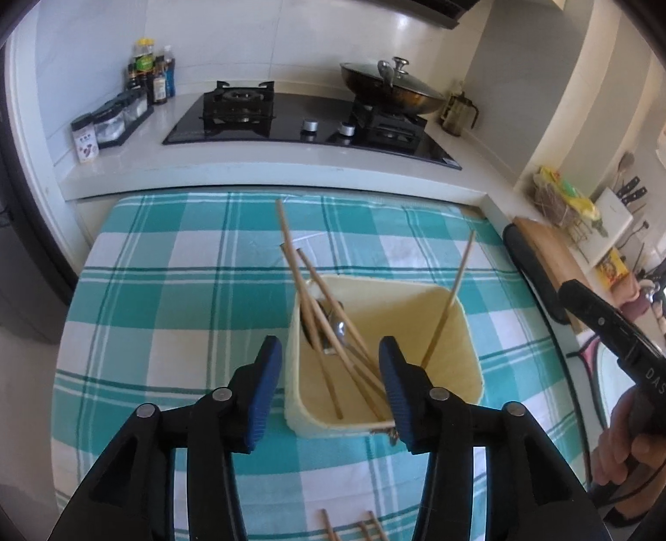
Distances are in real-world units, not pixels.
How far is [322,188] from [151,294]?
1.209ft

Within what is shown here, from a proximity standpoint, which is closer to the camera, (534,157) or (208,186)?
(208,186)

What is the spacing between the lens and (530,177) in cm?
67.9

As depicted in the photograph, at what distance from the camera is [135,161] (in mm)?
391

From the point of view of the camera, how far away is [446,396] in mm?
74

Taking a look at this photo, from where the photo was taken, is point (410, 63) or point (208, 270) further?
point (410, 63)

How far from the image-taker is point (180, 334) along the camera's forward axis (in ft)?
0.928

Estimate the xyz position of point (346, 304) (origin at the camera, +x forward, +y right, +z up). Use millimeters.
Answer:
(251, 12, -32)

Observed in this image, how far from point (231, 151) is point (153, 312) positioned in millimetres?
333

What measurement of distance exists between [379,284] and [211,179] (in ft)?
1.256

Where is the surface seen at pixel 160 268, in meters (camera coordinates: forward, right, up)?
(0.332, -0.251, 0.004)

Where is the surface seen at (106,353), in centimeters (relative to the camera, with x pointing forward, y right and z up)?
(23.4, -28.6, -10.3)

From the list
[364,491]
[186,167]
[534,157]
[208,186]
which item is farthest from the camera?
[534,157]

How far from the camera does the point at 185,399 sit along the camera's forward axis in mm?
238

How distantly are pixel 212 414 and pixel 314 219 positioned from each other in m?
0.417

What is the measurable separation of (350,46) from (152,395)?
42.92 inches

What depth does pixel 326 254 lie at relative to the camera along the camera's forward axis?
415 millimetres

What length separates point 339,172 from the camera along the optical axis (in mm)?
494

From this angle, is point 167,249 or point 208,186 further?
point 208,186

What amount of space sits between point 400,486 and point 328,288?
24.3cm

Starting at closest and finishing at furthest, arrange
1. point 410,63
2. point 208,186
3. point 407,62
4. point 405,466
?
point 405,466
point 208,186
point 407,62
point 410,63

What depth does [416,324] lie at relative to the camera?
270 mm

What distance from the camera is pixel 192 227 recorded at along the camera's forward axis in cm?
39.2
